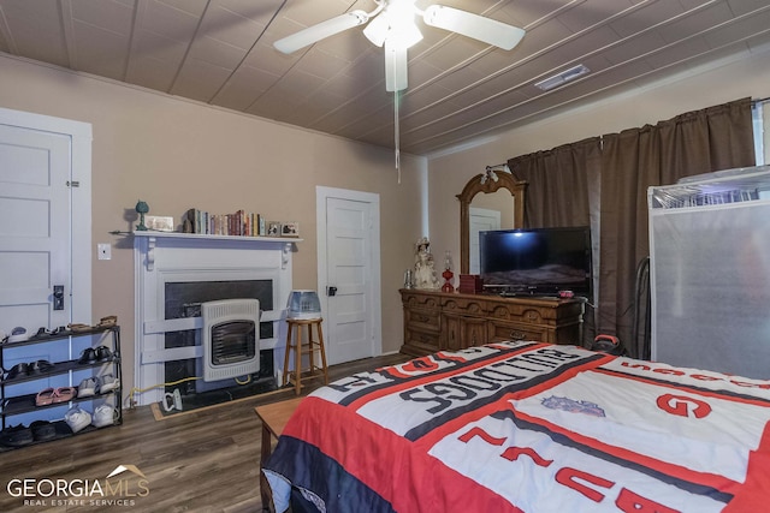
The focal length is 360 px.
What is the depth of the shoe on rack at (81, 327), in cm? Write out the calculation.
Endpoints: (67, 327), (92, 327)
Physical size: about 17.8 cm
Size in pixels = 92 - 67 = 25 px
Depth = focal length * physical size / size in pixels = 360 * 17.8 / 25 = 256.3 cm
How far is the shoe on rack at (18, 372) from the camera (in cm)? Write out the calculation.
Endpoints: (5, 376), (28, 369)
Physical size: about 15.2 cm
Size in pixels = sqrt((28 - 5)^2 + (376 - 369)^2) = 24 px
Depth = focal length * physical size / size in pixels = 360 * 15.2 / 24 = 228.0 cm
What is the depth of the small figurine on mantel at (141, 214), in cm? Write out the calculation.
Endpoints: (141, 200), (141, 230)
Physical size: about 24.2 cm
Size in pixels = 230 - 200 = 30 px
Depth = focal length * physical size / size in pixels = 360 * 24.2 / 30 = 290.4 cm
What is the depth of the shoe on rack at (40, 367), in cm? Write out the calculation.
Endpoints: (28, 368), (53, 364)
Physical size: about 17.4 cm
Size in pixels = sqrt((53 - 28)^2 + (368 - 364)^2) = 25 px
Depth = focal length * physical size / size in pixels = 360 * 17.4 / 25 = 250.6 cm
